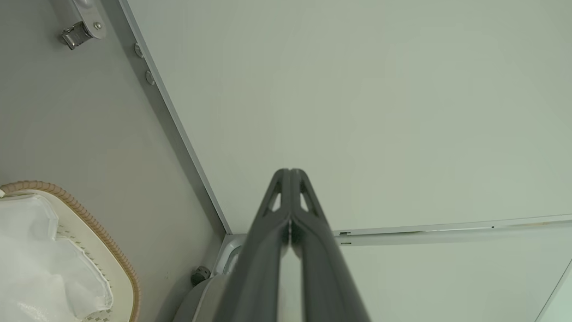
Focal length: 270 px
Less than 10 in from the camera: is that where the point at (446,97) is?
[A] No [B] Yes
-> A
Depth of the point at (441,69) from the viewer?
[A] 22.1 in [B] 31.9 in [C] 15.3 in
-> A
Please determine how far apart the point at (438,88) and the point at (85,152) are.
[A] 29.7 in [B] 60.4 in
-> A
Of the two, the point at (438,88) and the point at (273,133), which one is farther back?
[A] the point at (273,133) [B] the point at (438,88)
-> A
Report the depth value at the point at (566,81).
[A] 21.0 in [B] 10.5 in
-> A
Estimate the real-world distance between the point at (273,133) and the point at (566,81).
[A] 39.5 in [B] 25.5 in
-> B
